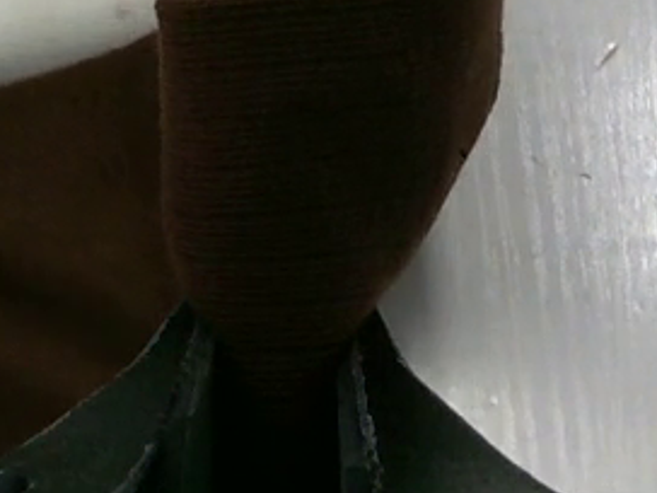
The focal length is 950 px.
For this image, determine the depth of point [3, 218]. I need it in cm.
About 17.0cm from the camera.
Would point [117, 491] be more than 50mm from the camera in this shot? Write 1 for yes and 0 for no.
1
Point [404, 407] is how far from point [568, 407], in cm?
approx 8.0cm
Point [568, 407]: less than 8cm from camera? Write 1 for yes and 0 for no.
0
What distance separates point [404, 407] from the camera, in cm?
Approximately 9.7cm.
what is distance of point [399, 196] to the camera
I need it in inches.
Looks like 4.8in.
